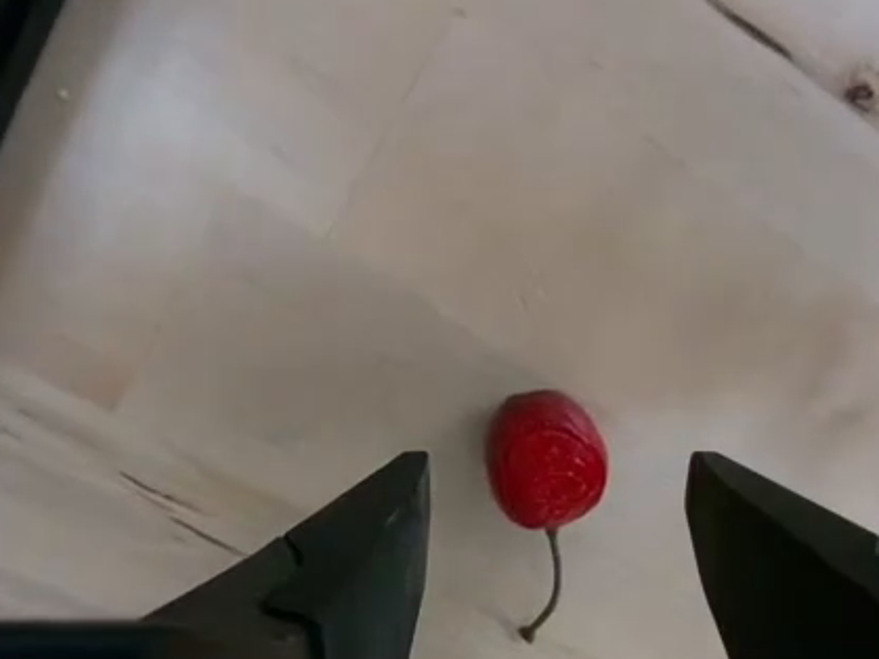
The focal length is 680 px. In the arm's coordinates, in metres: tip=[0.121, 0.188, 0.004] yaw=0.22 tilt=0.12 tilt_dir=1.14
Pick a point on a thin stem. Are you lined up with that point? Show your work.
Thin stem: pixel (556, 580)
Spot straight below the gripper: (568, 475)
Offset right in the picture ≈ 0.001 m
Offset up in the picture ≈ -0.030 m
Picture right, in the arm's axes = (cos(yaw), sin(yaw)) = (cos(0.22), sin(0.22)) = (0.976, 0.218)
Picture up, in the arm's axes = (-sin(yaw), cos(yaw)) = (-0.218, 0.976)
Move = offset right × picture right + offset up × picture up = 0.001 × (0.976, 0.218) + (-0.030) × (-0.218, 0.976) = (0.008, -0.029) m
Goal = tip + move = (0.121, 0.188) + (0.008, -0.029) = (0.129, 0.159) m
Length of the move = √(0.008² + (-0.029)²) = 0.030 m
Lined up (within 0.02 m)? 0.030 ≥ 0.02, so no
